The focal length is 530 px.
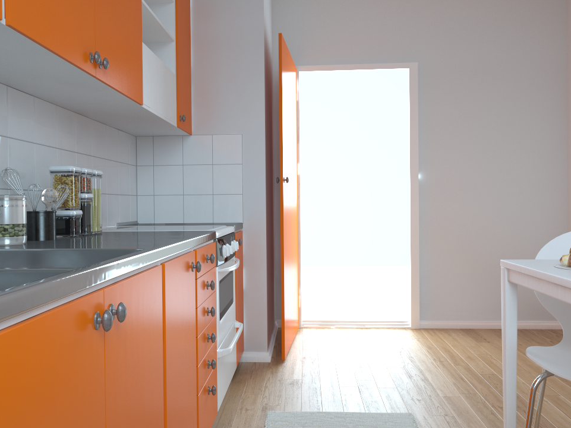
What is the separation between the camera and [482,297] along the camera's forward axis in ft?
13.5

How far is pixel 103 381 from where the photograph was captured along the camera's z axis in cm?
100

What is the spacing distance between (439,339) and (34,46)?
3.26 m

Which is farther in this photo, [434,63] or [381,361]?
[434,63]

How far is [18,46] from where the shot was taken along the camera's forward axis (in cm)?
140

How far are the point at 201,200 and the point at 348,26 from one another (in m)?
1.92

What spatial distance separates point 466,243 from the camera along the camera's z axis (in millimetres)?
4124

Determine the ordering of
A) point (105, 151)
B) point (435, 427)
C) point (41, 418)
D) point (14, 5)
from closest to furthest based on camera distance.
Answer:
point (41, 418) → point (14, 5) → point (435, 427) → point (105, 151)

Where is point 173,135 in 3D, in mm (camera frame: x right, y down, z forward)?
(-699, -490, 3267)

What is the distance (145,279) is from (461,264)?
334 centimetres

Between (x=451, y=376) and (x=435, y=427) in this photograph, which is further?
(x=451, y=376)

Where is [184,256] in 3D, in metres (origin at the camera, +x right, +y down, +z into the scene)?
(-0.32, 0.14, 1.68)

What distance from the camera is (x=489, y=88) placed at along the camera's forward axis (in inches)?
161

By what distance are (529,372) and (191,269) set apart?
7.41 feet

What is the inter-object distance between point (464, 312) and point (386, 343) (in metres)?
0.83

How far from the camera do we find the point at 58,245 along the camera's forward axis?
150cm

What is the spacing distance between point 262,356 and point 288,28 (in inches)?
98.7

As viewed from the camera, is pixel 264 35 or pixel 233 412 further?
pixel 264 35

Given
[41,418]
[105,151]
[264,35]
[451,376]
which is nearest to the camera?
[41,418]

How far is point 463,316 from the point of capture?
414 centimetres

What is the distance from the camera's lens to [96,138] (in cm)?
265

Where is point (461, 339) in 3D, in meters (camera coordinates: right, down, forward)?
(1.24, 0.89, 3.78)

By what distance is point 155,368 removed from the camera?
4.43ft
